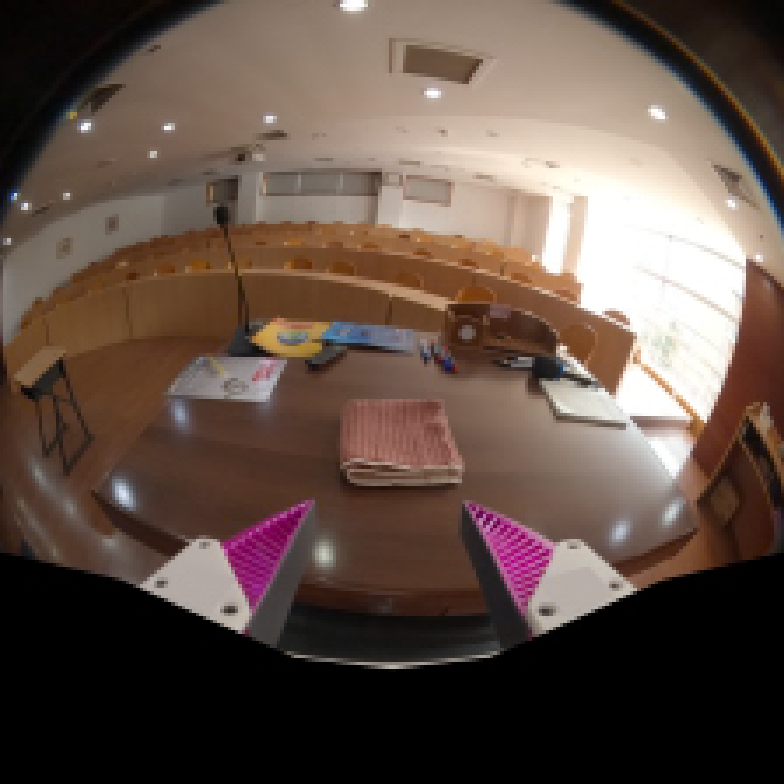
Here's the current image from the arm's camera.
Q: the towel, width
(in centimeters)
A: My estimate is 18.6 cm.
